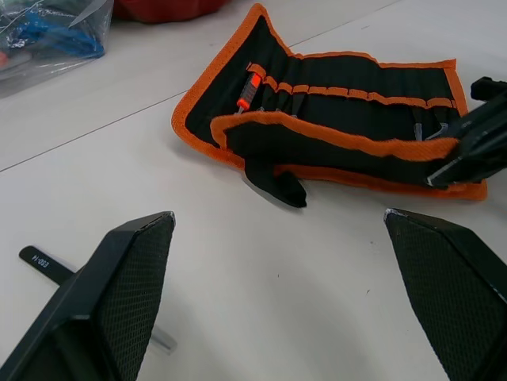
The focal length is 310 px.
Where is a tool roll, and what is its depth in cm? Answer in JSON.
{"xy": [341, 117], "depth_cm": 23.9}
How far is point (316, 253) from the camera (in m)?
0.17
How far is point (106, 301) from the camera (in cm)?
5.8
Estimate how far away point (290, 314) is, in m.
0.15
